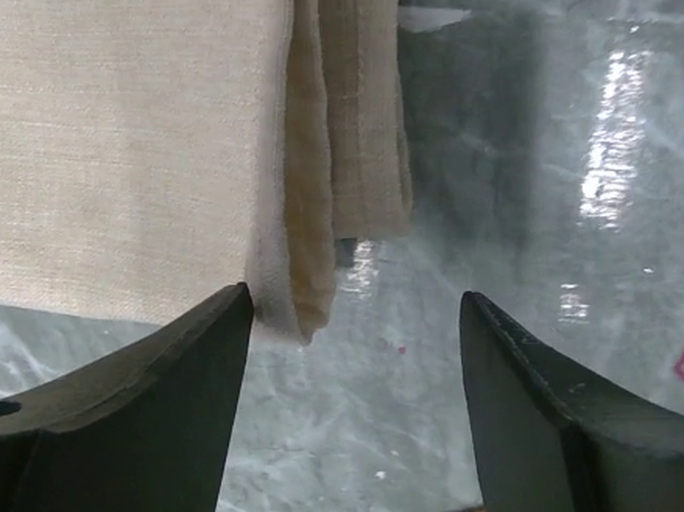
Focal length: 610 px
closest to cam between the spot at (323, 447) and the spot at (248, 150)?
A. the spot at (248, 150)
B. the spot at (323, 447)
Answer: A. the spot at (248, 150)
Depth-wise, which is further back, the spot at (7, 170) or the spot at (377, 24)?
A. the spot at (7, 170)
B. the spot at (377, 24)
Answer: A. the spot at (7, 170)
The spot at (16, 293) and the spot at (586, 227): which is further from the camera?
A. the spot at (586, 227)
B. the spot at (16, 293)
Answer: B. the spot at (16, 293)
what is distance of the spot at (13, 112) to the camera
A. 34 cm
B. 17 cm
C. 9 cm
Answer: B. 17 cm
What's the distance between the spot at (377, 24) and the spot at (586, 227)?
A. 15 cm
B. 8 cm
Answer: B. 8 cm
I want to know how far the spot at (13, 112) is from the spot at (248, 150).
A. 14 cm
B. 7 cm
C. 10 cm
Answer: B. 7 cm
Please estimate how far the spot at (7, 170) lies from the spot at (16, 293).
A. 2 cm
B. 7 cm
C. 4 cm
Answer: C. 4 cm
